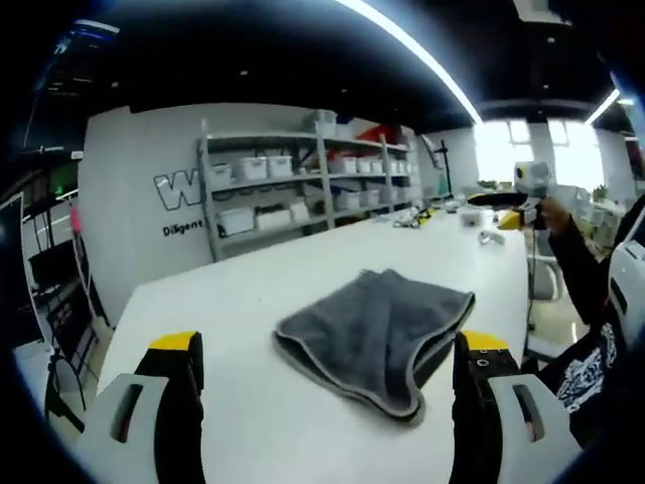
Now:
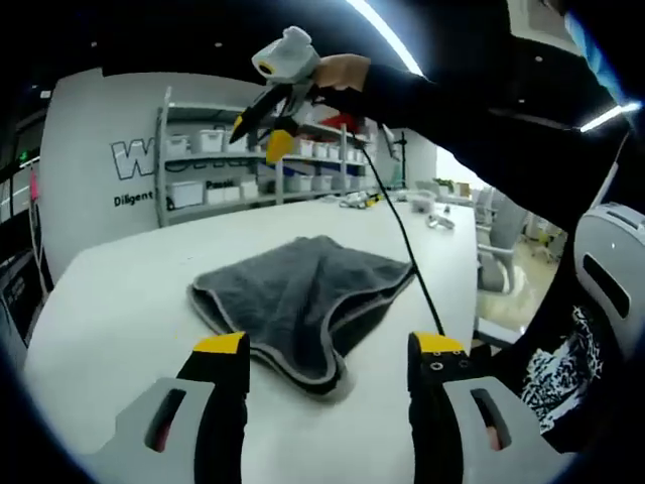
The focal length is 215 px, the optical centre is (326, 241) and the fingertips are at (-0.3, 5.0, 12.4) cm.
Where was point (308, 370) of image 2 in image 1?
[397, 405]
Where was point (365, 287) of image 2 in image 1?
[435, 327]
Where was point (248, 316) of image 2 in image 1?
[337, 360]
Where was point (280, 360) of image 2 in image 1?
[376, 399]
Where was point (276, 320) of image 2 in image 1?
[364, 363]
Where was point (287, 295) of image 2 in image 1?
[370, 339]
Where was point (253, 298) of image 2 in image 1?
[338, 342]
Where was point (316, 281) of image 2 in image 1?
[391, 322]
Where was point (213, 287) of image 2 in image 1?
[298, 334]
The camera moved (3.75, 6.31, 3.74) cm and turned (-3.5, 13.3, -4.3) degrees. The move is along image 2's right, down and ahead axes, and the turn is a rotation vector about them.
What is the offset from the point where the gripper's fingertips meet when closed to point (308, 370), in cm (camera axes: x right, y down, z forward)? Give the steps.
Match in image 1: (397, 405)
Lens distortion: too large to triangulate
Depth by eye ≈ 16.4 cm
Right of the camera ≈ -1.5 cm
Down from the camera ≈ 11.4 cm
Offset = (right, down, depth) − fingertips = (-1.5, 11.4, 16.4) − (-0.3, 5.0, 12.4) = (-1.2, 6.4, 4.0) cm
If I closed now, would that point be between the fingertips? no
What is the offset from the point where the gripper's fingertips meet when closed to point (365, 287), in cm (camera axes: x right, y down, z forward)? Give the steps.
Match in image 1: (435, 327)
Lens distortion: too large to triangulate
Depth by eye ≈ 32.3 cm
Right of the camera ≈ 6.0 cm
Down from the camera ≈ 7.2 cm
Offset = (right, down, depth) − fingertips = (6.0, 7.2, 32.3) − (-0.3, 5.0, 12.4) = (6.3, 2.2, 19.9) cm
If I closed now, would that point be between the fingertips? no
